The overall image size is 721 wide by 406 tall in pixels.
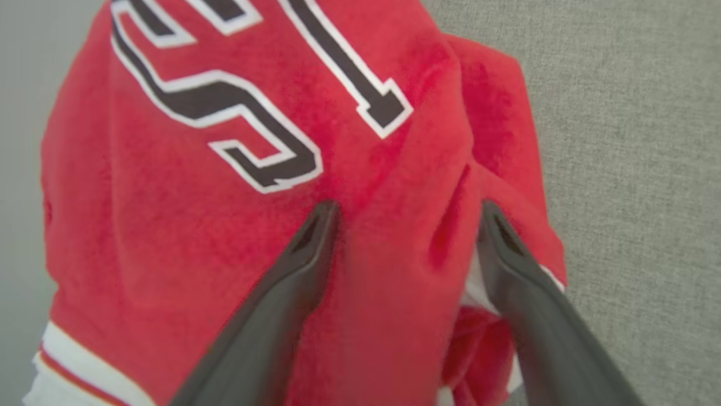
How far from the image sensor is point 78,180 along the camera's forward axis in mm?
118

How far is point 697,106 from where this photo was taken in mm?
121

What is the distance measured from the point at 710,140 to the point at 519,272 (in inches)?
4.52

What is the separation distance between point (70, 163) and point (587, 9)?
0.225 meters

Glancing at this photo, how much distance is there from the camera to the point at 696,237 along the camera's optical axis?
108 millimetres

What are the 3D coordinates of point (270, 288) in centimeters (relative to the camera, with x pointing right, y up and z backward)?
(-2.0, -1.9, -7.7)

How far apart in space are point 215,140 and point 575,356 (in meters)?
0.105

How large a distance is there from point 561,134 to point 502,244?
0.079m

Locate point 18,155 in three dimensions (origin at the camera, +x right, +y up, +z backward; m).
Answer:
(-0.355, 0.049, -0.363)

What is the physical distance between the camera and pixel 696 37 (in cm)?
13.0

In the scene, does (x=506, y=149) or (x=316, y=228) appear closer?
(x=316, y=228)

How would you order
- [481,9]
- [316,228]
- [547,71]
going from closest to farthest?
1. [316,228]
2. [547,71]
3. [481,9]

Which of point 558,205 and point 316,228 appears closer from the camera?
point 316,228

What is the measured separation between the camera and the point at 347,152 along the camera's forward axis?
0.342 feet

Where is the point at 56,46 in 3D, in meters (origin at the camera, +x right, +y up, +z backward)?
(-0.324, 0.166, -0.367)

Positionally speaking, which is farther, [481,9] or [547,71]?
[481,9]

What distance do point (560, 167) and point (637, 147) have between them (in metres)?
0.031

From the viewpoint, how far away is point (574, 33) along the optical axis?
14.7 centimetres

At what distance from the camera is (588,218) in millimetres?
121

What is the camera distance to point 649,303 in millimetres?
107

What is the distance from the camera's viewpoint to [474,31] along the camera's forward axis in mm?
162

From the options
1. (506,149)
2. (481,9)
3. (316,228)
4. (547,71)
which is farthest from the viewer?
(481,9)

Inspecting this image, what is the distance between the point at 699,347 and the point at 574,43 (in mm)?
131
